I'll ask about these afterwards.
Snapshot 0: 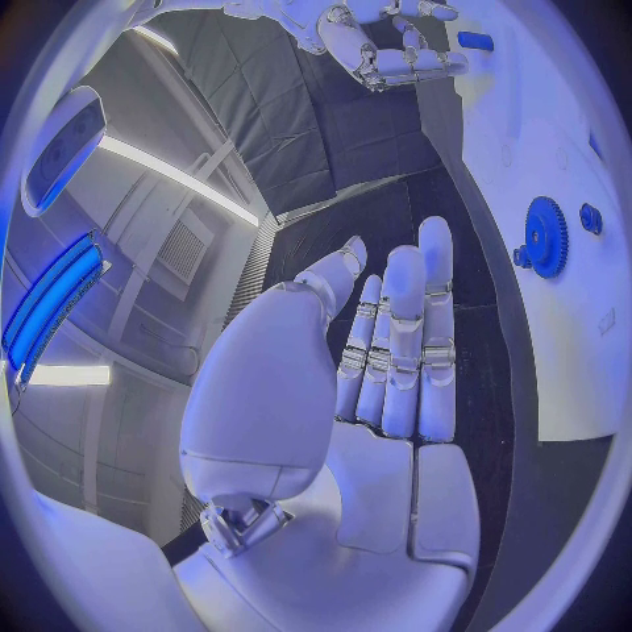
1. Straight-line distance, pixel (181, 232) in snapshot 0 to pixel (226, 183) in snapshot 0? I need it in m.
Looks like 0.79 m.
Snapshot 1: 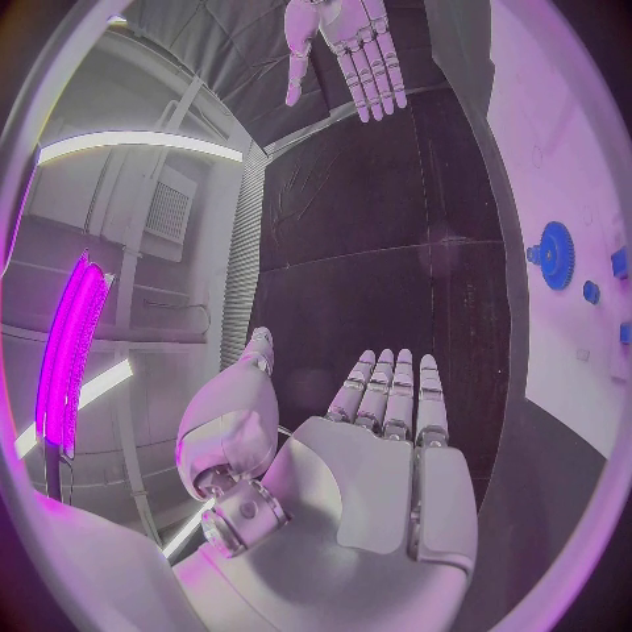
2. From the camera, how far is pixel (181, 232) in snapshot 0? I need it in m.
Approximately 1.31 m.
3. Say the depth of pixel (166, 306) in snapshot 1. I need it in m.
I'd estimate 1.17 m.
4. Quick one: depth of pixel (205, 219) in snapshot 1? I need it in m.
The camera is 1.41 m from pixel (205, 219) in snapshot 1.
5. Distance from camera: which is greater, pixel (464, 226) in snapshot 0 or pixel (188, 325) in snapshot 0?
Farther: pixel (188, 325) in snapshot 0
